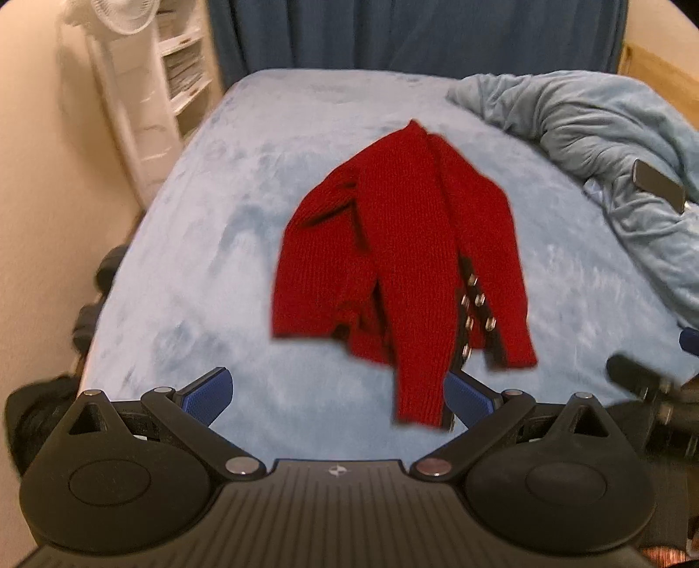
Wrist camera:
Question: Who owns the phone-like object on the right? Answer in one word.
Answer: Unknown

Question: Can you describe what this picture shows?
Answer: A gripper with two dark jaws and blue tips faces a bed with a light blue sheet, where a red knit garment lies in front of a bunched-up blanket and a dark blue curtain.

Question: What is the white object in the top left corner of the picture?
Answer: It is a white fan.

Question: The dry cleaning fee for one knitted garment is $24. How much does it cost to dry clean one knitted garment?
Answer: It costs $24.

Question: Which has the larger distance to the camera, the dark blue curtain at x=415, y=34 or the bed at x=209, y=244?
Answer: The dark blue curtain

